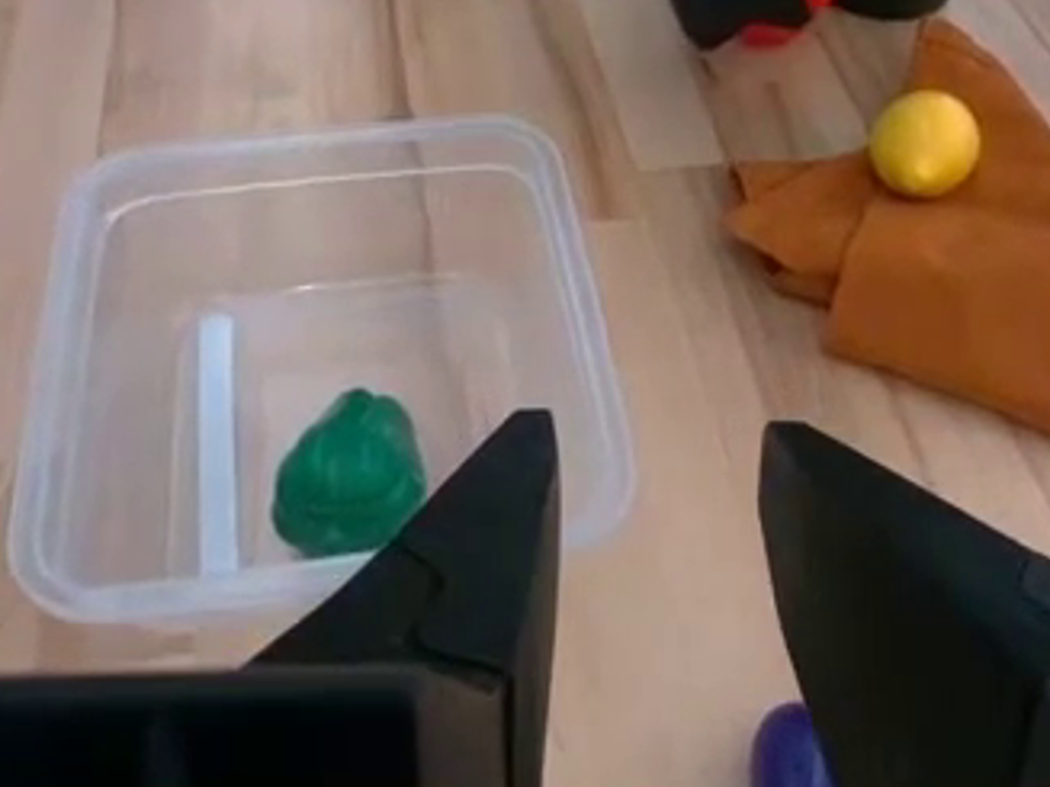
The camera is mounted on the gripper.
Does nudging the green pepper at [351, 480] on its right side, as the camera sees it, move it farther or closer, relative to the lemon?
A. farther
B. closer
A.
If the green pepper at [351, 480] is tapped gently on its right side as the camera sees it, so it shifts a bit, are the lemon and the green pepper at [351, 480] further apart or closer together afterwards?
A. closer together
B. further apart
B.
